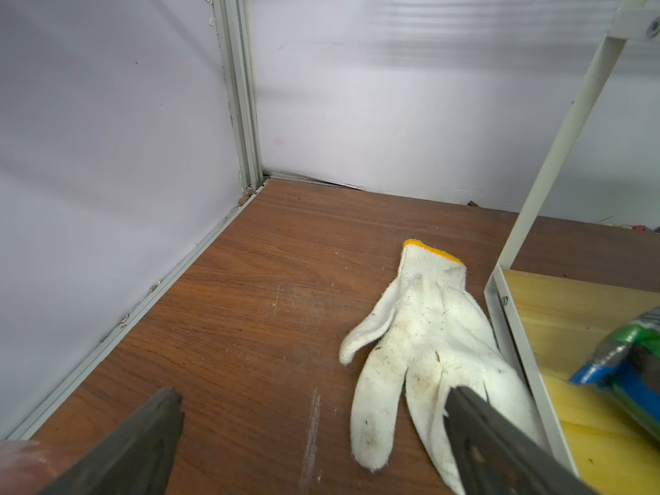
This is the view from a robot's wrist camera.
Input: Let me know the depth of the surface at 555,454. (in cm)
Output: 16.2 centimetres
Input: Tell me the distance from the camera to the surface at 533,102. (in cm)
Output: 36.9 centimetres
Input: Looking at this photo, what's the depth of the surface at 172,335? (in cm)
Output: 23.4 centimetres
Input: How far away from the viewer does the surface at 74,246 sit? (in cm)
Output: 23.5 centimetres
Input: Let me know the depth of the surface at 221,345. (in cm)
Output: 22.9 centimetres
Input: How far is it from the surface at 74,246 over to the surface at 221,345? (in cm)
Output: 16.1 centimetres
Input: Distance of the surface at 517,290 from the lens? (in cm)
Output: 24.4 centimetres
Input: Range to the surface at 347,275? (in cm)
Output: 30.0 centimetres
